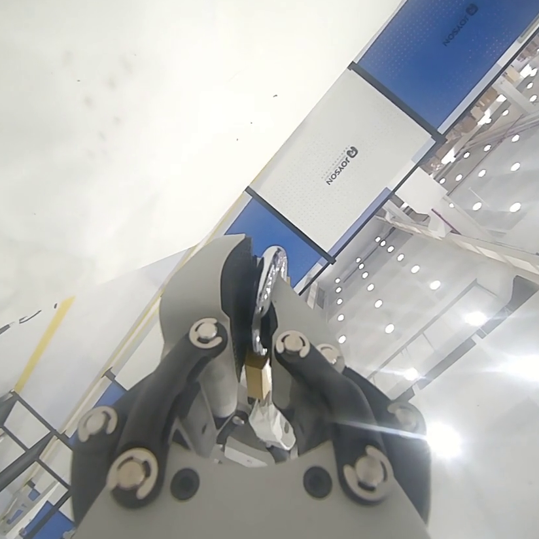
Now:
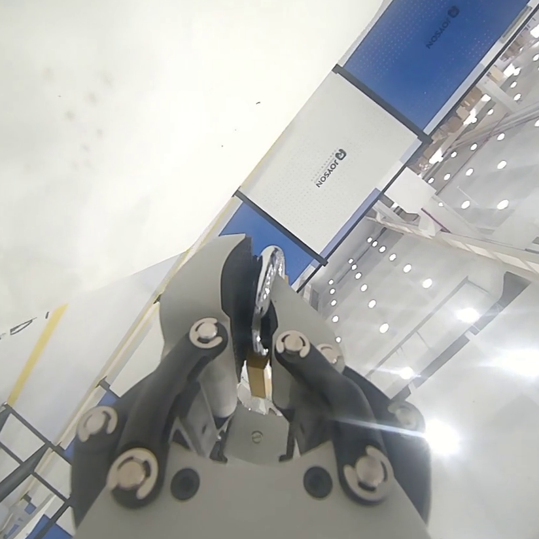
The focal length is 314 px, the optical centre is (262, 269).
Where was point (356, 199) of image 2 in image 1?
[366, 198]
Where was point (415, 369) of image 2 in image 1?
[419, 370]
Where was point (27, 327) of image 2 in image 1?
[35, 317]
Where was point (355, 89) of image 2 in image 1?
[369, 86]
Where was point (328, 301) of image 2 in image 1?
[334, 299]
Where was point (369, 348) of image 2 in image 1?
[373, 349]
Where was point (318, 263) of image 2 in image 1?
[326, 262]
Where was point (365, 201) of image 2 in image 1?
[376, 200]
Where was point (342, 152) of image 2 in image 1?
[353, 150]
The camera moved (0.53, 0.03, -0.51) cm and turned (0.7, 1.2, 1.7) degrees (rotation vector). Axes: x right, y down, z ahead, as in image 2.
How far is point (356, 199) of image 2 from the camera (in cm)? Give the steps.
Match in image 1: (366, 198)
Lens distortion: small
Without the rotation = (366, 198) rotated by (-0.7, -1.2, -1.7) degrees = (356, 200)
Disparity in y = 200 - 199 = 1 px, too small to triangulate
Estimated depth ≈ 300.2 cm
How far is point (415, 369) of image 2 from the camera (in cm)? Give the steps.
Match in image 1: (419, 370)
Lens distortion: small
Without the rotation = (419, 370) rotated by (-0.7, -1.2, -1.7) degrees = (414, 369)
Disparity in x = 414 - 415 = -1 px, too small to triangulate
Estimated depth ≈ 595.0 cm
